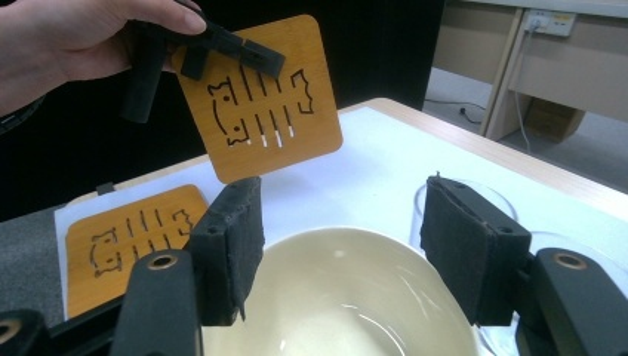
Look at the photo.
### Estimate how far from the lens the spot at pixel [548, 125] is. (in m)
1.794 meters

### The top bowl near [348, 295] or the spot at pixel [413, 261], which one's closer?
the spot at pixel [413, 261]

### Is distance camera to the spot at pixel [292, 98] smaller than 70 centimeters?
yes

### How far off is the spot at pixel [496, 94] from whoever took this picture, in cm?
160.9 centimeters

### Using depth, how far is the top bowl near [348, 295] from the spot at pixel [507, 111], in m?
1.866 meters

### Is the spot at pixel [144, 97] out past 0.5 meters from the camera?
no

